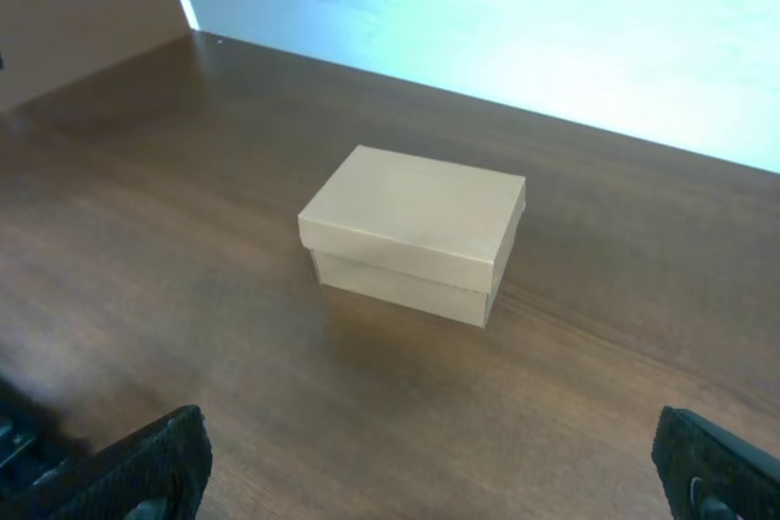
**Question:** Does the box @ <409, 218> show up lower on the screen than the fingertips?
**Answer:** no

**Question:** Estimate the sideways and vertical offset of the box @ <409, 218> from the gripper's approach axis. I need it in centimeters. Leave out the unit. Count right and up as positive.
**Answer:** (-2.8, -8.2)

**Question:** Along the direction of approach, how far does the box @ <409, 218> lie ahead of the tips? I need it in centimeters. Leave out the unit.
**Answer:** 35.5

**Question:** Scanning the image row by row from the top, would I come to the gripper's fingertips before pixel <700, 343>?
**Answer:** no

